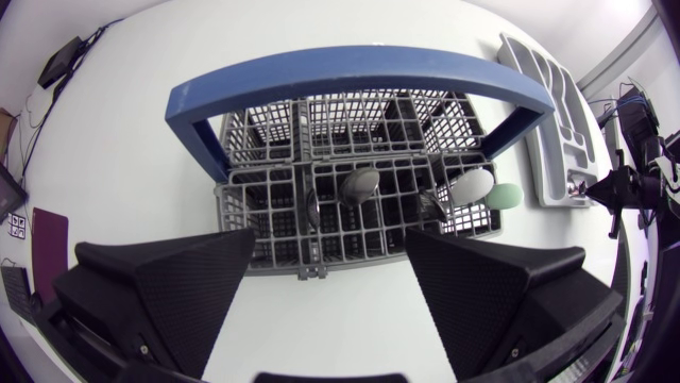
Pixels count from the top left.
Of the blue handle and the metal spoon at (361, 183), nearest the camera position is the blue handle.
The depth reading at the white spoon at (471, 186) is 14.4 cm.
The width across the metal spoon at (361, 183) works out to 2.0 cm.
